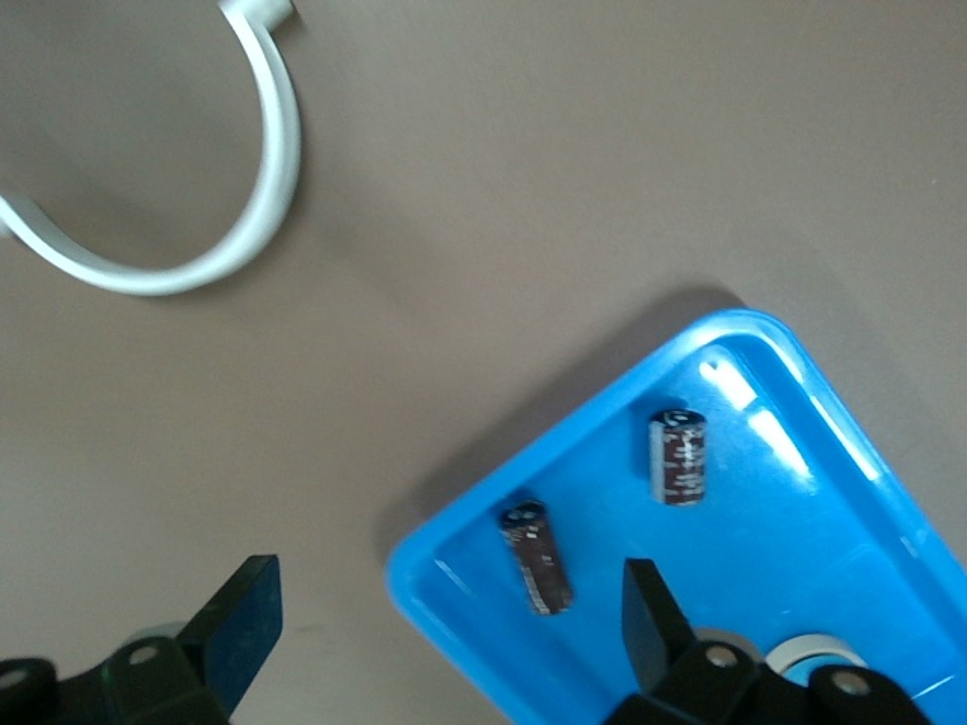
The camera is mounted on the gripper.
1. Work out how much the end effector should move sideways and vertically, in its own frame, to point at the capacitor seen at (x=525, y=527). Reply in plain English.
The gripper should go 30 mm right and 40 mm down.
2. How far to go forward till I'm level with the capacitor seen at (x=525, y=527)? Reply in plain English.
Approx. 157 mm.
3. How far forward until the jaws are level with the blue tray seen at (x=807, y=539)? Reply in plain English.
182 mm forward.
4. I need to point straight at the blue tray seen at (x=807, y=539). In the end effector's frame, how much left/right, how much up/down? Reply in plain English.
Go 202 mm right and 57 mm down.
